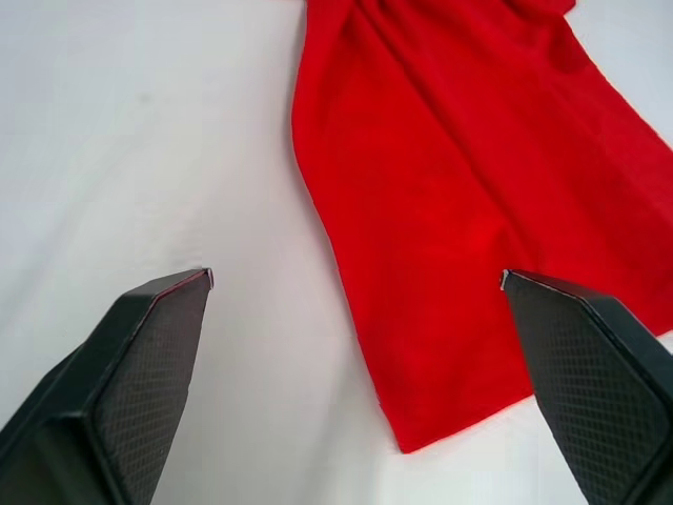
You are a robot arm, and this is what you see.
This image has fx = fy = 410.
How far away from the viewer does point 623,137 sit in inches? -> Around 10.3 inches.
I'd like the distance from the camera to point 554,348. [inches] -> Around 3.1 inches.
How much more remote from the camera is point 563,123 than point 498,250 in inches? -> Around 2.1 inches.
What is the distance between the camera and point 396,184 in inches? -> Around 8.2 inches.
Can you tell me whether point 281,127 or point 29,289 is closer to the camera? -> Point 29,289.
